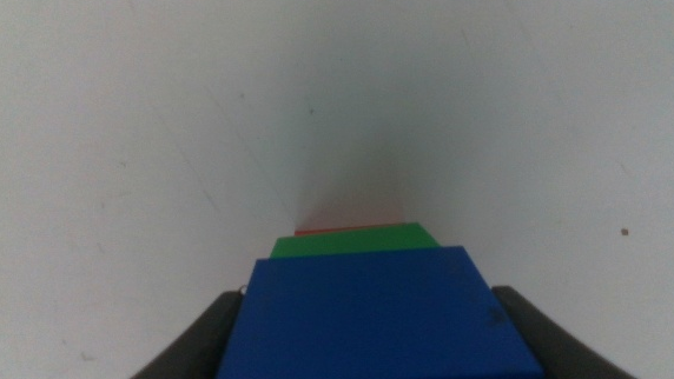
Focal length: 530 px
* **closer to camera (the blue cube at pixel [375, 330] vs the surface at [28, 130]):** the blue cube at pixel [375, 330]
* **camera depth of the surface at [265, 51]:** 0.228 m
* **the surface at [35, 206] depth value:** 0.238 m
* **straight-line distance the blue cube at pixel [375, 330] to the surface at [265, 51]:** 0.158 m
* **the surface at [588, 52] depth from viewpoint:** 0.226 m
